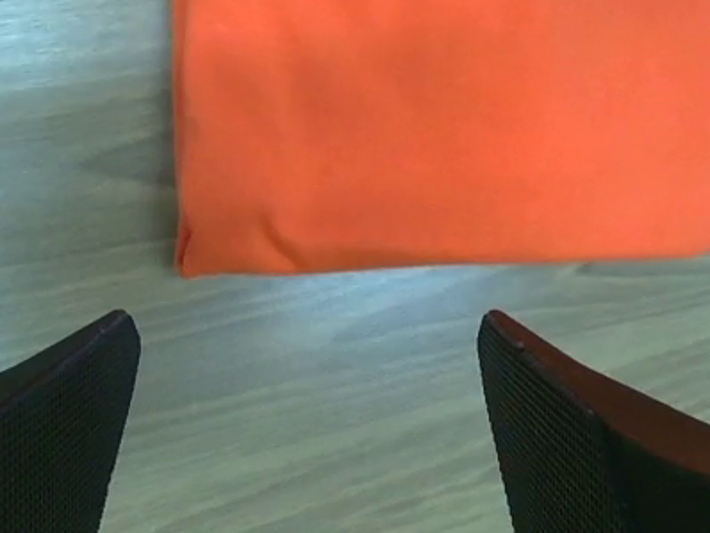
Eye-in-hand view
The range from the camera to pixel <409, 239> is 231 mm.
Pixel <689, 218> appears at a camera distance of 278 mm.
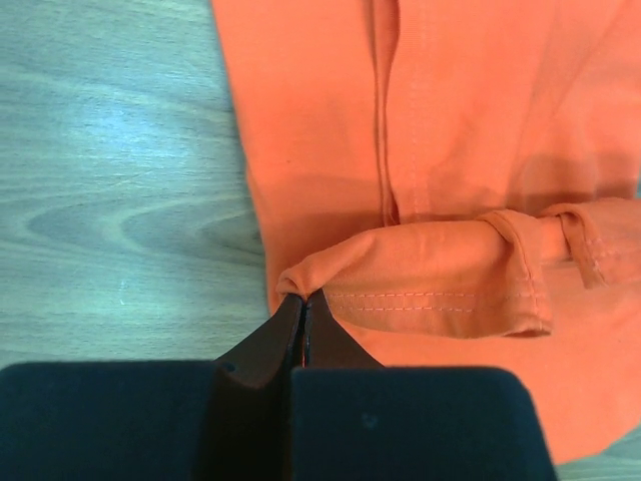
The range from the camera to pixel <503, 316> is 154 mm.
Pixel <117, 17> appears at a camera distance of 149 mm.
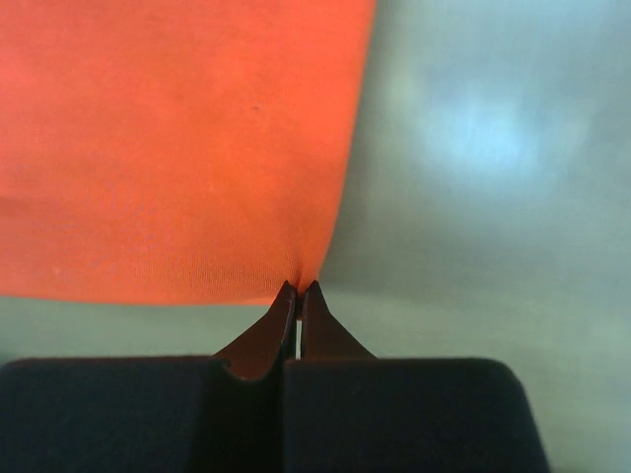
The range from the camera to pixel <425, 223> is 138 mm.
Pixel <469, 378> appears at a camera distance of 33 mm.
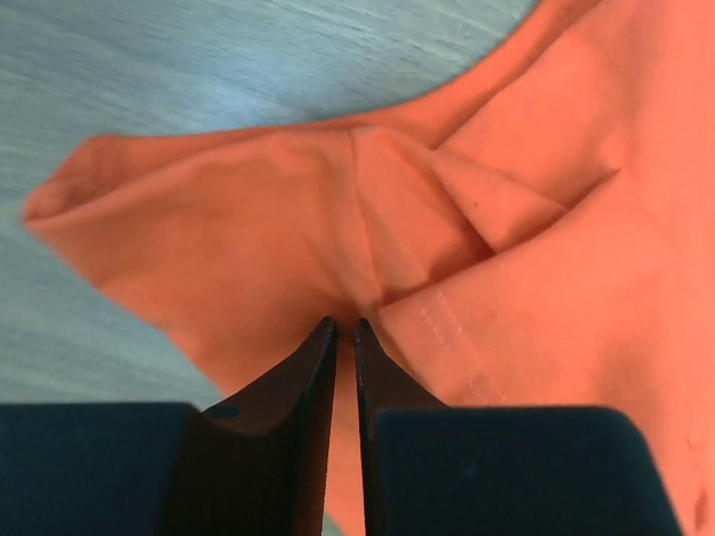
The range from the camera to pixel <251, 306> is 150 mm.
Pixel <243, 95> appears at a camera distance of 136 mm.
